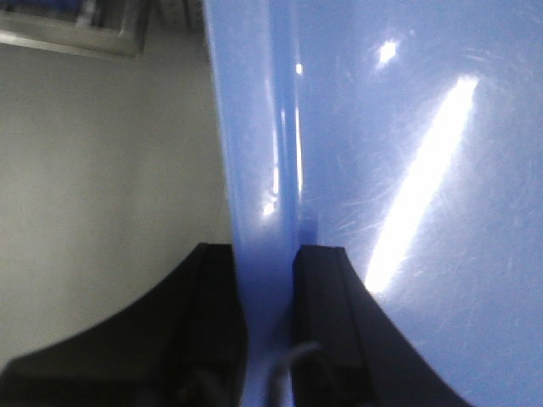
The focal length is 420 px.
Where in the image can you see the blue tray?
[407, 170]

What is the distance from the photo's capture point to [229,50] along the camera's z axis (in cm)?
9.7

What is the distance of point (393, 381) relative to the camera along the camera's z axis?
64 mm

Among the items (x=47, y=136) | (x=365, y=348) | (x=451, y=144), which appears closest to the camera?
(x=365, y=348)

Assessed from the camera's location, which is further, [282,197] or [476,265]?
[476,265]

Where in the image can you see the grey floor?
(103, 170)

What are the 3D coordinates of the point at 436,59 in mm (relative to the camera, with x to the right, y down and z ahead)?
(58, -41, 139)

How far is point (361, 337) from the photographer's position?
77mm

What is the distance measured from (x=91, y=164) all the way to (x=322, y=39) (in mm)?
905

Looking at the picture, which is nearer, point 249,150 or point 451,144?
point 249,150

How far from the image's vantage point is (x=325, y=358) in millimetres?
72

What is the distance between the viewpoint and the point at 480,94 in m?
0.146

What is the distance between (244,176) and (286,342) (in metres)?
0.042

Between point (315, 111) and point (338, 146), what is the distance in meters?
0.015

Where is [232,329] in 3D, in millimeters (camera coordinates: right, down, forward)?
(-6, 29, 84)

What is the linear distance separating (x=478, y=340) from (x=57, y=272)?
962mm

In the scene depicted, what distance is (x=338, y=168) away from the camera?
0.148 m

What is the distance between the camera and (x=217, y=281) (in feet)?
0.317

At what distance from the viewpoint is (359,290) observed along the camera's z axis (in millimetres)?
94
